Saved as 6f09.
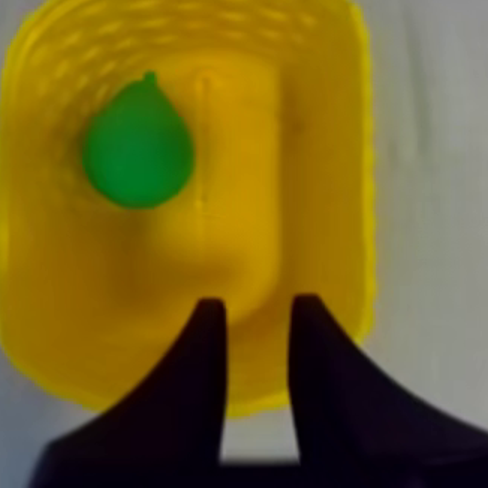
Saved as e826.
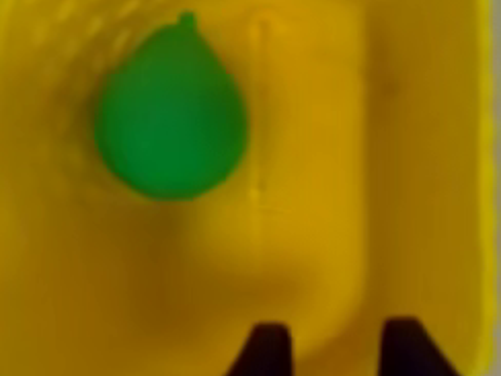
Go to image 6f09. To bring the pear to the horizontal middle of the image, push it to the right.
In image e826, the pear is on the left.
